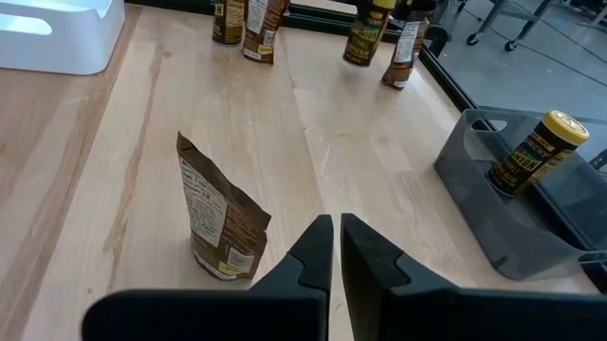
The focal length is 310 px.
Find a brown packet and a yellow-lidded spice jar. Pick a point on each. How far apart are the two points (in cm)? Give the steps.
Brown packet: at (229, 219), depth ≈ 19.6 cm
Yellow-lidded spice jar: at (560, 135), depth ≈ 34.1 cm
Offset across the image ≈ 34.2 cm
Depth offset = 34.1 − 19.6 = 14.5 cm
Straight-line distance = √(offset across the image² + depth offset²) = √(34.2² + 14.5²) = 37.1 cm
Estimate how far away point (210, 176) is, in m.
0.18
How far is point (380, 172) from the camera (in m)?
0.39
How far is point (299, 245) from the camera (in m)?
0.08
